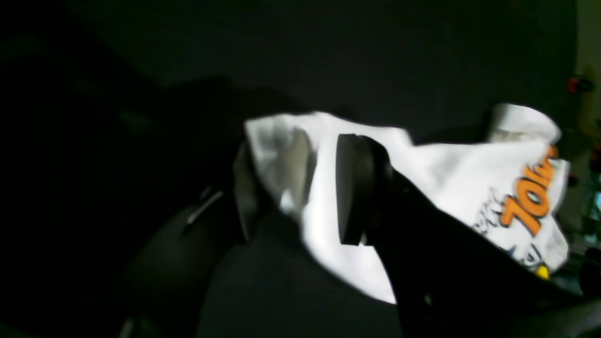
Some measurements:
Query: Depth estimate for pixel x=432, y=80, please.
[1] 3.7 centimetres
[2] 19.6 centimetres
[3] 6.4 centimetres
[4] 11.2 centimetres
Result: 2
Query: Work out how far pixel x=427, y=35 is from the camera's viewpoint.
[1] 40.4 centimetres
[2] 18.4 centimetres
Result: 2
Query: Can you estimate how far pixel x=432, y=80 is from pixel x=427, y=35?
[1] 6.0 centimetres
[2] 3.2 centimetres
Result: 2
